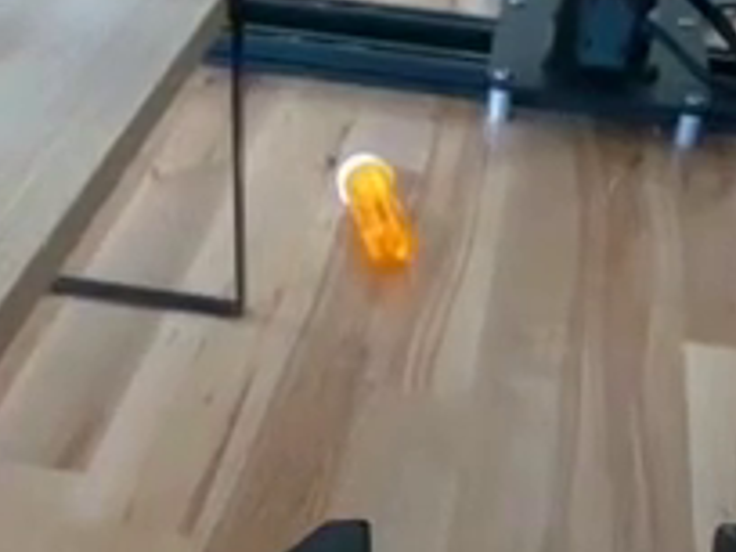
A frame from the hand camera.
<question>Is the spot at pixel [232, 283] or is the table at [503, 550] the farther one from the camera?
(A) the table at [503, 550] (B) the spot at pixel [232, 283]</question>
<answer>B</answer>
<question>Need the farther of the spot at pixel [582, 456] and the spot at pixel [553, 203] from the camera.
(A) the spot at pixel [582, 456] (B) the spot at pixel [553, 203]</question>
<answer>B</answer>
<question>When you look at this photo, can you tell me which of the two, the spot at pixel [420, 290] or the spot at pixel [662, 463], is positioned farther away from the camera that took it?
(A) the spot at pixel [420, 290] (B) the spot at pixel [662, 463]</question>
<answer>A</answer>
<question>I'd like the distance from the camera to the spot at pixel [460, 427].
(A) 673 mm (B) 460 mm (C) 315 mm</question>
<answer>B</answer>
